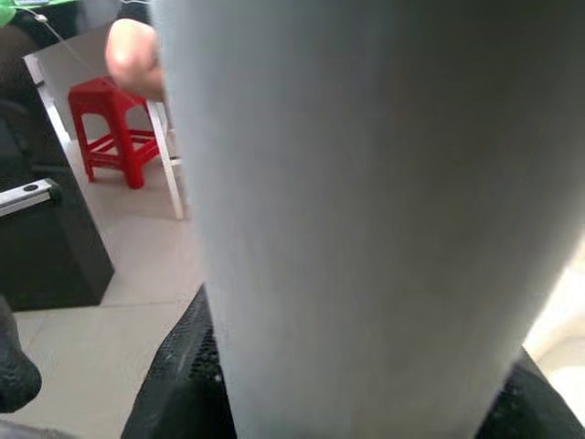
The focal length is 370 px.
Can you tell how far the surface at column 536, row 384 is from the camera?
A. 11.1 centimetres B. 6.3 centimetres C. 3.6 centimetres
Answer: B
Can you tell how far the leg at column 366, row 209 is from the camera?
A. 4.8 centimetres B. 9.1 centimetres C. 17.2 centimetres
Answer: A
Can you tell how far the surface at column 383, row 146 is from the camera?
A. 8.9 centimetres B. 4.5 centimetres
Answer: B
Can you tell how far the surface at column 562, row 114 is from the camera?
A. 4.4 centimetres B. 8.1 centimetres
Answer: A
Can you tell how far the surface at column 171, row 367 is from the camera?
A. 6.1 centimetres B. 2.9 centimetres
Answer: A
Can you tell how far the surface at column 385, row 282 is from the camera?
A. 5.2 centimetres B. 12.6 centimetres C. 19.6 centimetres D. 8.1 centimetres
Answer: A
